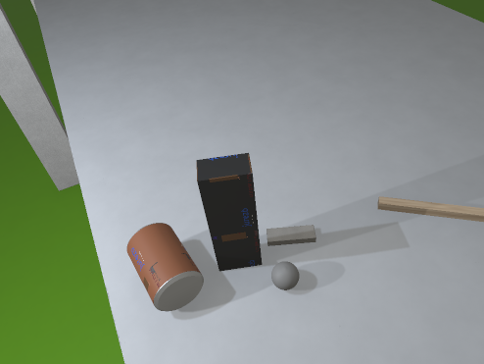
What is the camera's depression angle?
46 deg.
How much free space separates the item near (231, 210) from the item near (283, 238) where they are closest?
14 millimeters.
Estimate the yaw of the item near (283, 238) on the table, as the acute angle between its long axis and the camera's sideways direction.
2 deg.
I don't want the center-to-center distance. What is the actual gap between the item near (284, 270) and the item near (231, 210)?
26 millimeters.
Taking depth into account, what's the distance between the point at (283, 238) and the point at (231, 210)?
147 millimeters.
